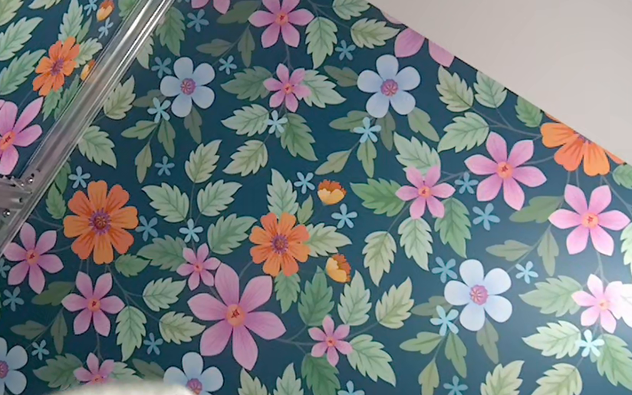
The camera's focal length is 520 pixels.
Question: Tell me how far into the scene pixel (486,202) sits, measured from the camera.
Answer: 777 mm.

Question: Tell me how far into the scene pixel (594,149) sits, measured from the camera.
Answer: 788 mm.

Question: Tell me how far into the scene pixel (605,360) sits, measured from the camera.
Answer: 776 mm.

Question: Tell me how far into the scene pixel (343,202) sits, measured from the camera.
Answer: 767 mm.

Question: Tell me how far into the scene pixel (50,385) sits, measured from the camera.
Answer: 735 mm.

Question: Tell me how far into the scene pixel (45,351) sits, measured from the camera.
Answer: 737 mm.

